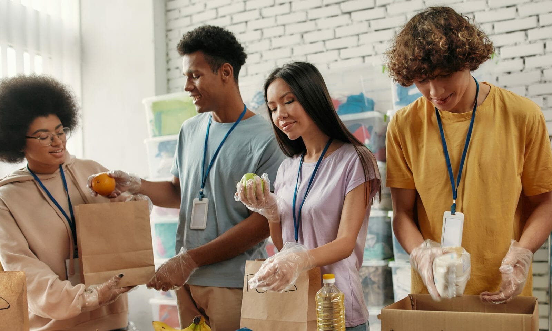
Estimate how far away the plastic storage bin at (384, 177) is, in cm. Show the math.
Edge pixels: (378, 161), (382, 198)
Actual size ≈ 24.8 cm
Apparent size = √((382 - 378)² + (198 - 161)²) = 37 px
Focal length ≈ 500 px
Depth = focal length · actual size / apparent size = 500 · 24.8 / 37 = 335.1 cm
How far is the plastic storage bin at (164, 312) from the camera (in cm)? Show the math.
Edge pixels: (170, 298), (170, 326)
Actual size ≈ 23.2 cm
Apparent size = 326 - 298 = 28 px
Depth = focal length · actual size / apparent size = 500 · 23.2 / 28 = 414.3 cm
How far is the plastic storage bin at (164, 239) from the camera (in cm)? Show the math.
Edge pixels: (164, 220), (164, 258)
Actual size ≈ 30.7 cm
Apparent size = 258 - 220 = 38 px
Depth = focal length · actual size / apparent size = 500 · 30.7 / 38 = 403.9 cm
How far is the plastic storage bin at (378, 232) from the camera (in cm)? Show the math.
Edge pixels: (378, 210), (378, 260)
Actual size ≈ 33.5 cm
Apparent size = 260 - 210 = 50 px
Depth = focal length · actual size / apparent size = 500 · 33.5 / 50 = 335.0 cm
